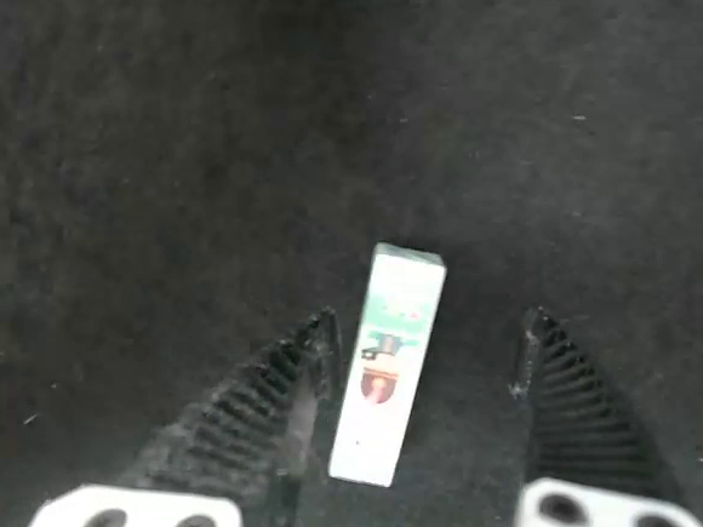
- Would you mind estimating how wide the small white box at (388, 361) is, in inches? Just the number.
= 0.7
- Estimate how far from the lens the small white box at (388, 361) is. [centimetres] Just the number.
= 14.3
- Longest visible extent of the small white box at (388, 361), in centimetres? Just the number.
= 6.7
